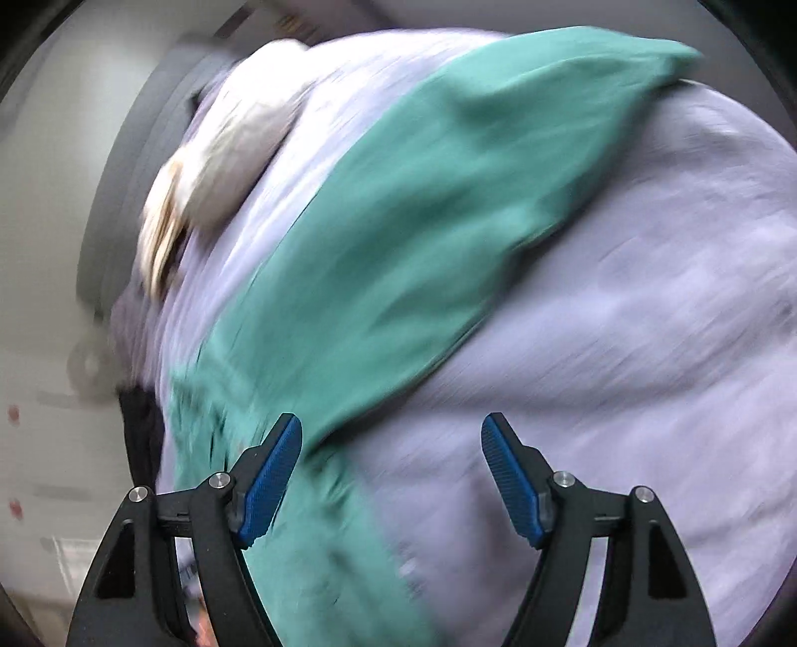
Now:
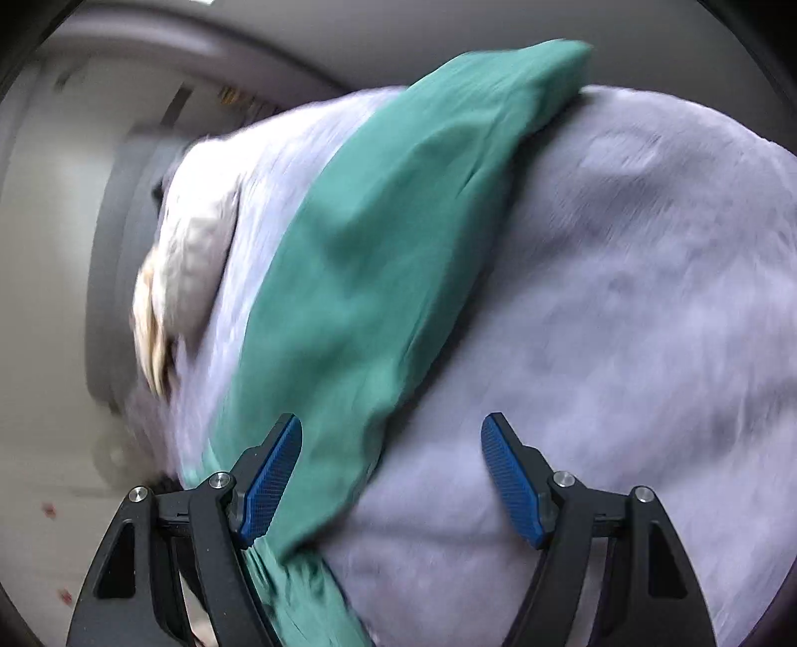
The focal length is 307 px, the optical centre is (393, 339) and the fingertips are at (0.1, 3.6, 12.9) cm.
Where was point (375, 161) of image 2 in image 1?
[520, 62]
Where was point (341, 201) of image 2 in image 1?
[484, 79]
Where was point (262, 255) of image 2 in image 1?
[341, 134]
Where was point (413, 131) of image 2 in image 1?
[559, 53]
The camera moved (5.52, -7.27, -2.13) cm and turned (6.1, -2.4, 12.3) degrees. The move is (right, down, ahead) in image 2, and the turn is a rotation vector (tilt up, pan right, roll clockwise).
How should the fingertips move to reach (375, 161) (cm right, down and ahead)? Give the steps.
Same point in image 1: (520, 62)
Lens distortion: too large to triangulate
Estimated depth ≈ 15.0 cm
Right of the camera ≈ -1.0 cm
Down from the camera ≈ -9.9 cm
Offset = (right, down, depth) - fingertips = (-1.0, -9.9, 15.0) - (0.1, 3.6, 12.9) = (-1.1, -13.5, 2.1) cm
Between the fingers? no
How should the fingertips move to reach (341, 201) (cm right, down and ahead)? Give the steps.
Same point in image 1: (484, 79)
Lens distortion: too large to triangulate
Estimated depth ≈ 16.0 cm
Right of the camera ≈ -2.9 cm
Down from the camera ≈ -7.8 cm
Offset = (right, down, depth) - fingertips = (-2.9, -7.8, 16.0) - (0.1, 3.6, 12.9) = (-3.0, -11.4, 3.1) cm
Between the fingers? no
